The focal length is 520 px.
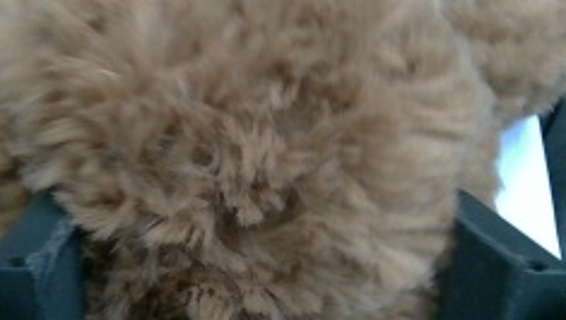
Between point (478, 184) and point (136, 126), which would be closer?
point (136, 126)

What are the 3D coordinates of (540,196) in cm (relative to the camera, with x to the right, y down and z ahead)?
(9.4, 1.4, 21.0)

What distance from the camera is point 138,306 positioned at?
0.257 feet

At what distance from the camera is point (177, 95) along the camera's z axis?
0.073m

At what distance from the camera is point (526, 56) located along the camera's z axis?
16.0 cm

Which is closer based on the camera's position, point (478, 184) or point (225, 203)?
point (225, 203)

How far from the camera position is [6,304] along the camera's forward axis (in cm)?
6.2

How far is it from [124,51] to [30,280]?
3.4 centimetres

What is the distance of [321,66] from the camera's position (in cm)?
7.7

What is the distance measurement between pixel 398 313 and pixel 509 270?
0.062ft

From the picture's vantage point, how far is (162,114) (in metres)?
0.072

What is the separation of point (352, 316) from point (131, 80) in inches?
1.87

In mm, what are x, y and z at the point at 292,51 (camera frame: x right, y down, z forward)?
(1, -15, 76)

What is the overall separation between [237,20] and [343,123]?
21 mm

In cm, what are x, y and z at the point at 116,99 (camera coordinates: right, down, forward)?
(-2.4, -0.9, 7.2)

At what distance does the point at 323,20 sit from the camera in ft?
0.256

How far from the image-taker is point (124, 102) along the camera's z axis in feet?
0.237

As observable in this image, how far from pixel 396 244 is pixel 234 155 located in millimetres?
27

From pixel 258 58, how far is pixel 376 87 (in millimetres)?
18

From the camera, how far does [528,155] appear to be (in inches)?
8.69

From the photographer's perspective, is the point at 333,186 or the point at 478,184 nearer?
the point at 333,186
